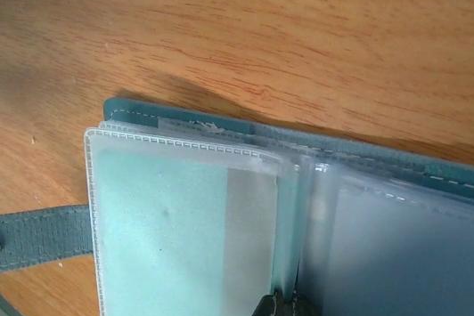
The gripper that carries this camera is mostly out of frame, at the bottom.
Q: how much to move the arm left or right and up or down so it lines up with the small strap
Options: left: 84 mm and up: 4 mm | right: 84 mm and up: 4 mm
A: left: 84 mm and up: 4 mm
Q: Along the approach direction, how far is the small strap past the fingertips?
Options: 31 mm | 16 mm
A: 31 mm
